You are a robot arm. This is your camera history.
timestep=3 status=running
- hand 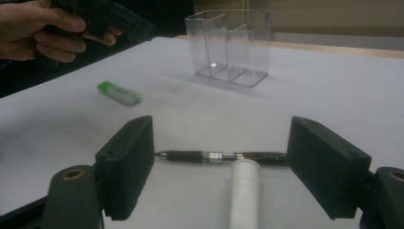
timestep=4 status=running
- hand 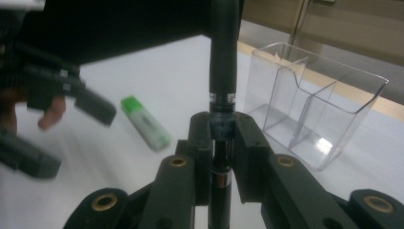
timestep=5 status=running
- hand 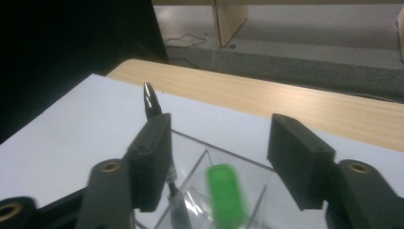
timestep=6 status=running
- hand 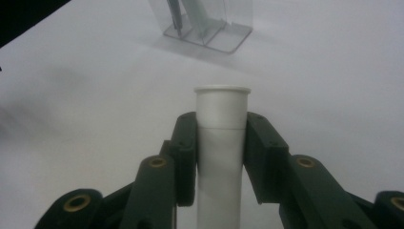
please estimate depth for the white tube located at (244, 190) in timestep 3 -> Approx. 156 millimeters
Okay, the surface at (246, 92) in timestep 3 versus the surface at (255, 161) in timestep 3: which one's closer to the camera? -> The surface at (255, 161) in timestep 3
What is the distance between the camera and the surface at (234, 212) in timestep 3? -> Approx. 146 millimeters
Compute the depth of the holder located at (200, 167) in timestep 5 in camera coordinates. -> Approx. 138 millimeters
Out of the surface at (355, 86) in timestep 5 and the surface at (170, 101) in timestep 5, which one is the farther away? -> The surface at (355, 86) in timestep 5
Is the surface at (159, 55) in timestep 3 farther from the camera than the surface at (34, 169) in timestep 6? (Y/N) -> Y
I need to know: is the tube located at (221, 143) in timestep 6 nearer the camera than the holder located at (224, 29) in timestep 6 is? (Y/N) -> Y
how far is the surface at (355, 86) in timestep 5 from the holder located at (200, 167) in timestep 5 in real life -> Approx. 1513 millimeters
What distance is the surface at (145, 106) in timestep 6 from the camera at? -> Approx. 243 millimeters
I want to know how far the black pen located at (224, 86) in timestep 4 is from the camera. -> Approx. 81 millimeters
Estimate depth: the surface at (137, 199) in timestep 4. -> Approx. 63 millimeters
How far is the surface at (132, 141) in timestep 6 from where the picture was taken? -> Approx. 218 millimeters
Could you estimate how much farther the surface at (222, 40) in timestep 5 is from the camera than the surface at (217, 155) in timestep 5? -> Approx. 1561 millimeters
